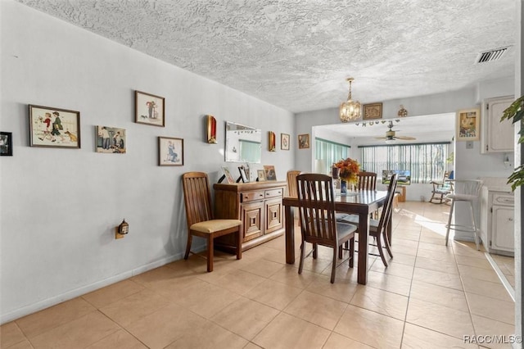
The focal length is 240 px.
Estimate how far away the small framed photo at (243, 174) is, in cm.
401.6
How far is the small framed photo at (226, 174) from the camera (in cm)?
378.7
